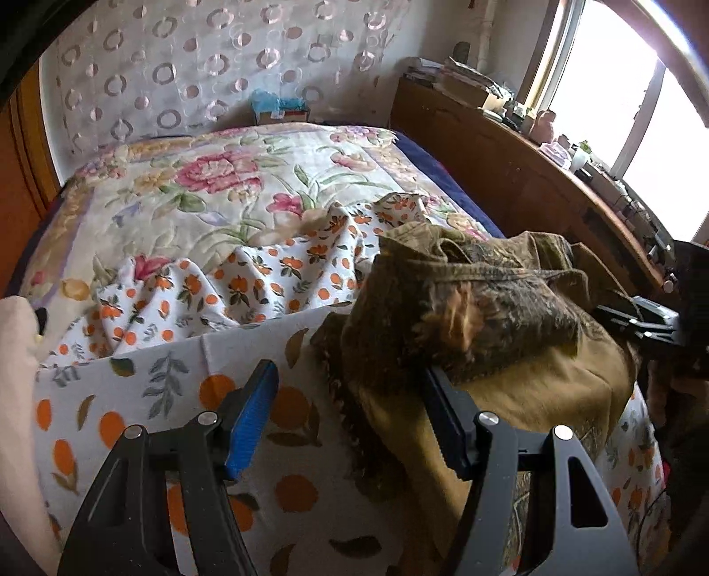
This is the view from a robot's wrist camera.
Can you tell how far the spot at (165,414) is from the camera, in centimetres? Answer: 10.4 centimeters.
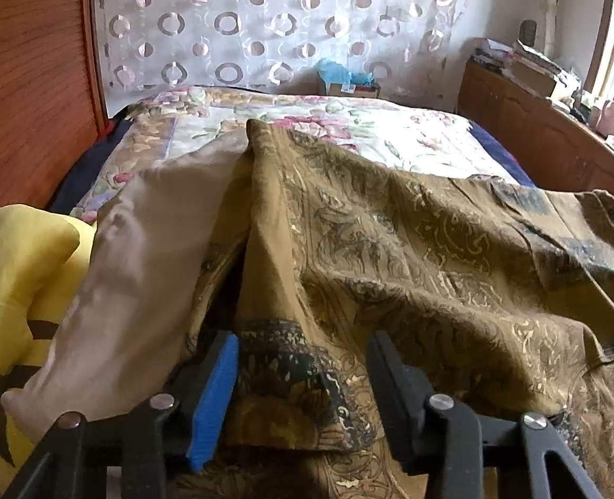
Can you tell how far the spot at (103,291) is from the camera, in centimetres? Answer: 14.5 centimeters.
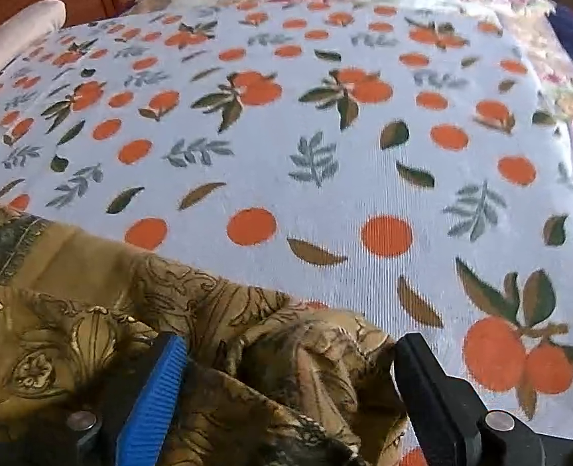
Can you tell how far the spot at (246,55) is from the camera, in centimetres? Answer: 29.3 centimeters.
